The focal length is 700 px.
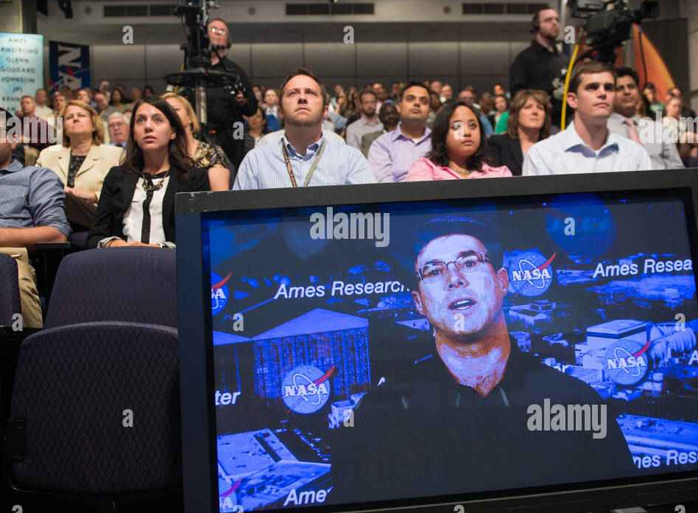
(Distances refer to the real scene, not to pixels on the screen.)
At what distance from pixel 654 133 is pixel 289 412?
3443 millimetres

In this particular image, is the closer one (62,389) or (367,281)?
(367,281)

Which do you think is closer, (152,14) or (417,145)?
(417,145)

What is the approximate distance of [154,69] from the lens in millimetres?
13220

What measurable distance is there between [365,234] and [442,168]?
1.85m

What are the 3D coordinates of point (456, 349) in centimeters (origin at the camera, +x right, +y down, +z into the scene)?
(16, 14, 104)

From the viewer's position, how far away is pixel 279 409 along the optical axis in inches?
40.3

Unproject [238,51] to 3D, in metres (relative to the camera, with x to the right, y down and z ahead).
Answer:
(-2.02, -3.73, 12.83)

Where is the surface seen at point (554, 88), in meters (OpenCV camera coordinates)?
(1.27, -1.03, 4.34)

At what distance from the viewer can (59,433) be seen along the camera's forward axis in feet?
4.86

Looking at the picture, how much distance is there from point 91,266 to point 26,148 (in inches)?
117

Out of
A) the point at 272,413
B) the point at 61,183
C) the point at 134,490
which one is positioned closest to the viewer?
the point at 272,413

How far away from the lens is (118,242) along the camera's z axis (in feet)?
8.70

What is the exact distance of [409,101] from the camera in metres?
3.96

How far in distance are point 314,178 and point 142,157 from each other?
74 centimetres

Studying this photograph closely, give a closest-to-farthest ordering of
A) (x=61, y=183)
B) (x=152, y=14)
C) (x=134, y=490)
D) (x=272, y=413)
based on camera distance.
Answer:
(x=272, y=413) → (x=134, y=490) → (x=61, y=183) → (x=152, y=14)

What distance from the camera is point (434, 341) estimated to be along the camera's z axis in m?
1.05

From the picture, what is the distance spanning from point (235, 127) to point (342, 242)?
3772 millimetres

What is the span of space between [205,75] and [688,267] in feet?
11.1

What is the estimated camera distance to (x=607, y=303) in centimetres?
108

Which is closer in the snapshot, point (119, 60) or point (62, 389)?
point (62, 389)

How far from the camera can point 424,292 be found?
41.7 inches

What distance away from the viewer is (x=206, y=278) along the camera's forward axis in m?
1.03
